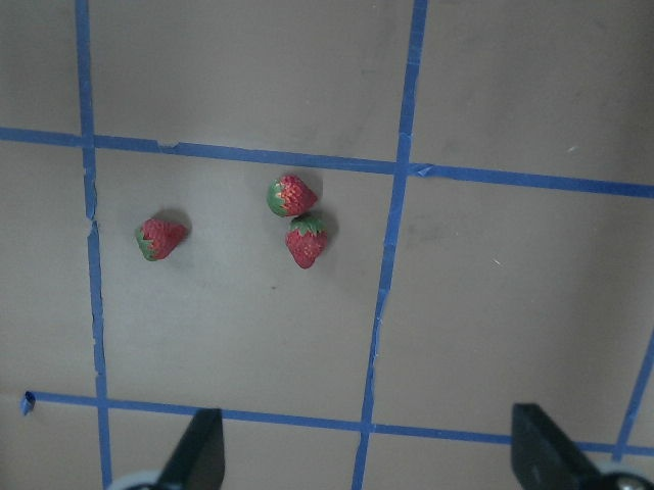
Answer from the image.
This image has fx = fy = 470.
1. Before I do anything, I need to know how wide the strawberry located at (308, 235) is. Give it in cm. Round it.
3
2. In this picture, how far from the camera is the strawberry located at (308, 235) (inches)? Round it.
14
